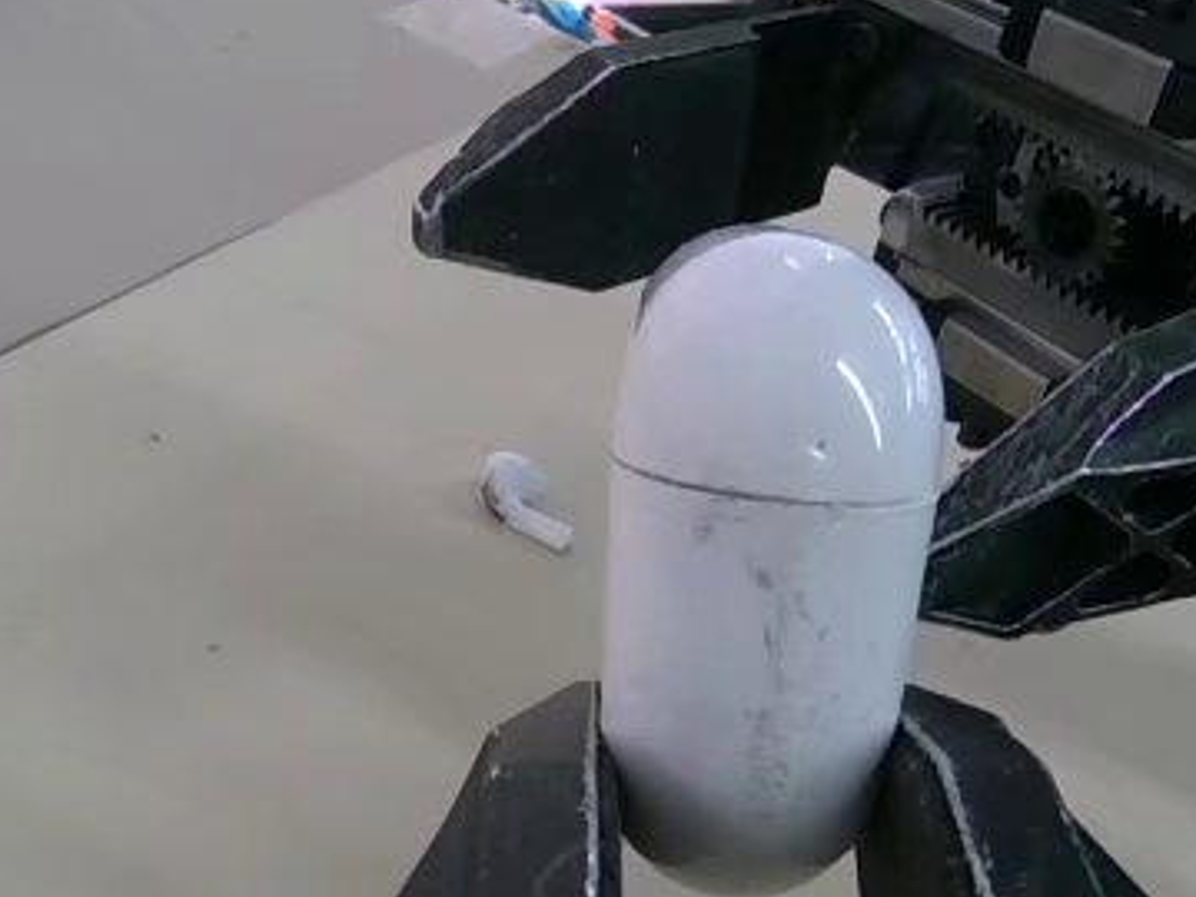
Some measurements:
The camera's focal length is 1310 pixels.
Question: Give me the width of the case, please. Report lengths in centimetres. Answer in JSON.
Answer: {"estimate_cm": 2.0}

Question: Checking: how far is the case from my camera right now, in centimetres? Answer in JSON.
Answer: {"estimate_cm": 8.0}

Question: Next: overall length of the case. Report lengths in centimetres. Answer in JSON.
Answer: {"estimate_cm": 4.3}

